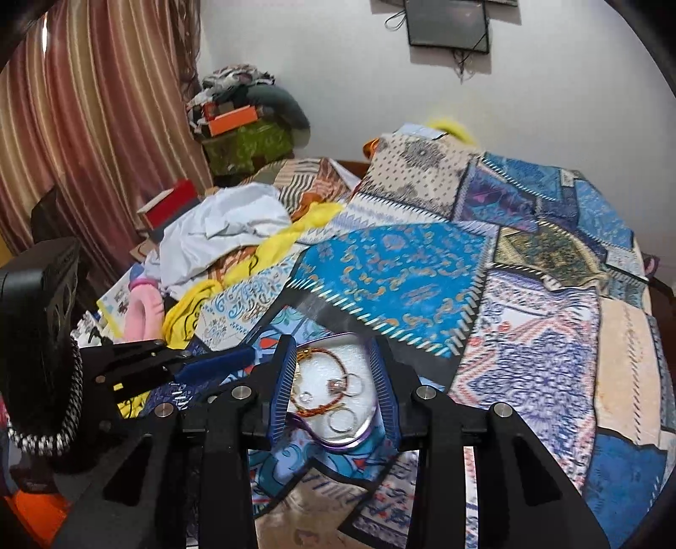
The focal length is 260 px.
What distance separates the spot at pixel (189, 236) from the camera? (in inches)
27.4 in from the camera.
What distance separates the spot at pixel (298, 77) from the camera? (in inches)
50.6 in from the camera.
What distance separates the spot at pixel (321, 347) from the camera? (in inches)
9.1 in from the camera.
What distance separates the spot at pixel (321, 332) from the camera? (in inches)
10.6 in from the camera.
